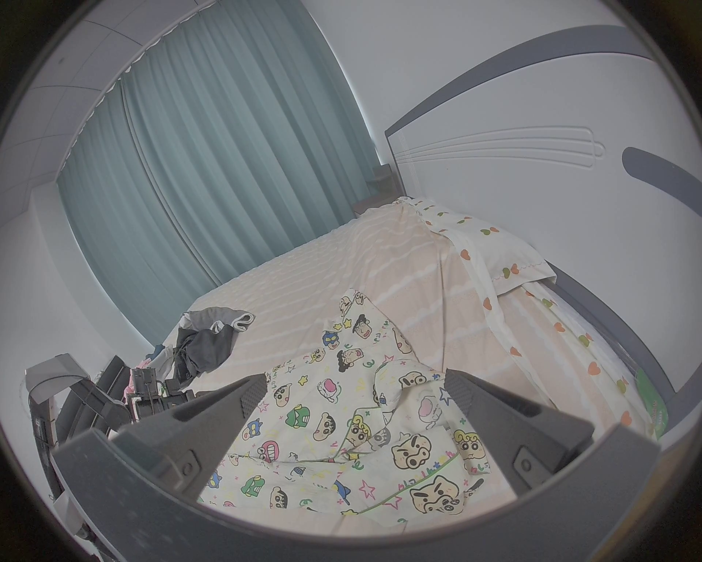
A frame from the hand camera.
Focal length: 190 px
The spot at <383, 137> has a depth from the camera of 103.8 cm.
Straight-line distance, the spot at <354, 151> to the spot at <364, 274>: 129.9 cm.
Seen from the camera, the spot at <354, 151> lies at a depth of 130.8 cm.
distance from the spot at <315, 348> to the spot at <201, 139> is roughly 170.7 cm
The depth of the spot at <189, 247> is 133.6 cm.
